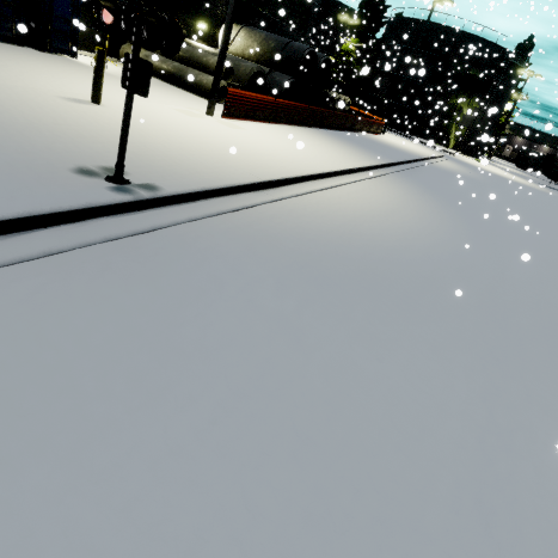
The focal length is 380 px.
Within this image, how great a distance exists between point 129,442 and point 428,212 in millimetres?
10227

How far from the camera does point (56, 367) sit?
2868 mm

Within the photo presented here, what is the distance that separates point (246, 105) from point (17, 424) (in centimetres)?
1249

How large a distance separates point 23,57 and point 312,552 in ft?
48.3

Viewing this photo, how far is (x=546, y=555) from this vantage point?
2.61 metres

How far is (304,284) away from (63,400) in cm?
285

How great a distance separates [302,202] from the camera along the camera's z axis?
786 cm

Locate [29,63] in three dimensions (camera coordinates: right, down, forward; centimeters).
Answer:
(-711, -622, 1116)

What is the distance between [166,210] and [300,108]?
12.6 m

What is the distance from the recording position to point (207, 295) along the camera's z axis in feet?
13.4

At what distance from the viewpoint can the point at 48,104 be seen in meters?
7.55

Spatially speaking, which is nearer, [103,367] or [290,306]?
[103,367]

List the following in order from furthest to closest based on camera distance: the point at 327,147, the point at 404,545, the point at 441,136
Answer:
the point at 441,136
the point at 327,147
the point at 404,545

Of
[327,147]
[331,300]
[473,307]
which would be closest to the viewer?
[331,300]

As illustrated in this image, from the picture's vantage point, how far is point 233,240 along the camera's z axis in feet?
17.6

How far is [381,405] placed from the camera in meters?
3.41

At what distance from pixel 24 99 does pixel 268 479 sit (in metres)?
8.13

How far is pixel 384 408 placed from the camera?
133 inches

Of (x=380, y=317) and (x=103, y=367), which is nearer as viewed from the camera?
(x=103, y=367)

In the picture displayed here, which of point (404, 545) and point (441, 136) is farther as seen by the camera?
point (441, 136)

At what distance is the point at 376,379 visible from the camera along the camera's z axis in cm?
369

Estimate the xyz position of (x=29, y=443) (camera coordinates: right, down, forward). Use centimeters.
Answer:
(-139, 91, 240)

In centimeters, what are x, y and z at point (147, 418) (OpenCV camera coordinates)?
(-85, 90, 271)
